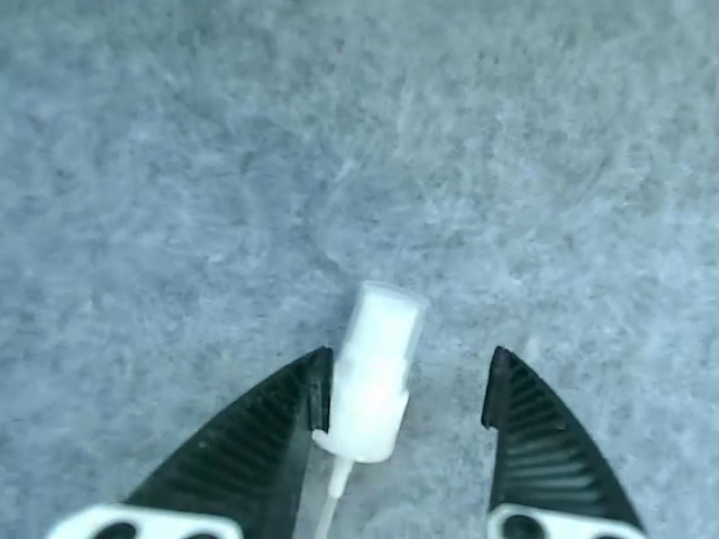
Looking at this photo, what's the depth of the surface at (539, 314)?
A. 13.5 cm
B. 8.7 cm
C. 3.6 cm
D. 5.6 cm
A. 13.5 cm
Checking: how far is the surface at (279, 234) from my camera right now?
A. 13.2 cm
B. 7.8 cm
A. 13.2 cm
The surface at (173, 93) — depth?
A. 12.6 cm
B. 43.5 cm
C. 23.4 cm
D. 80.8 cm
A. 12.6 cm
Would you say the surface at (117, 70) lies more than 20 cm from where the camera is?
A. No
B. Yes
A. No
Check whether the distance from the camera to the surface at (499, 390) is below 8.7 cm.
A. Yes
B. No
B. No
